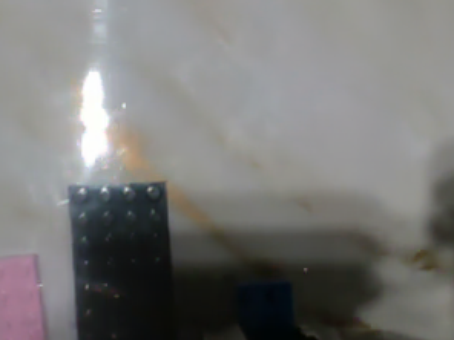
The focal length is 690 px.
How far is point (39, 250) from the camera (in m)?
0.226
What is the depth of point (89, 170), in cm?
22.7
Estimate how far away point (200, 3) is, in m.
0.227
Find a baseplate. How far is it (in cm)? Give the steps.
Pixel: (118, 213)
Endpoints: (75, 282), (170, 277)
Apparent size = √((170 − 75)² + (282 − 277)²) = 95 px
Real size ≈ 3.1 cm
Distance from the camera = focal length × real size ÷ apparent size = 690 × 3.1 ÷ 95 = 22.5 cm
